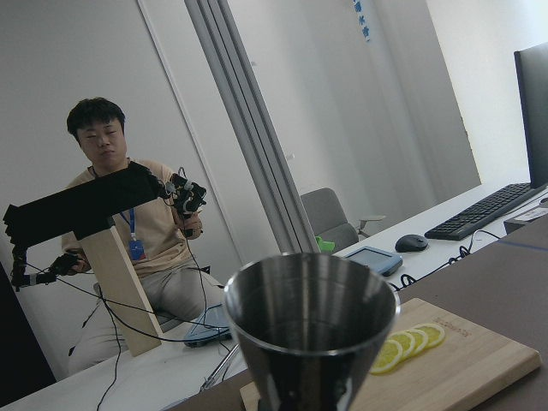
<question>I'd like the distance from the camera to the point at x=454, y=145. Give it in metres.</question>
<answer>2.408 metres.</answer>
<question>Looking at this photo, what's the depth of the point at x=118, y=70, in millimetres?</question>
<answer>2424 millimetres.</answer>
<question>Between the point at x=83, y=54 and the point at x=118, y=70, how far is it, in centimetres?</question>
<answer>21.3 centimetres.</answer>
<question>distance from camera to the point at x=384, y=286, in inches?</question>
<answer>10.1 inches.</answer>
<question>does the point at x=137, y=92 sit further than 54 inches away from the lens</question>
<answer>Yep.</answer>
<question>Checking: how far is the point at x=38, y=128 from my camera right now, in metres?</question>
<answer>2.303 metres.</answer>
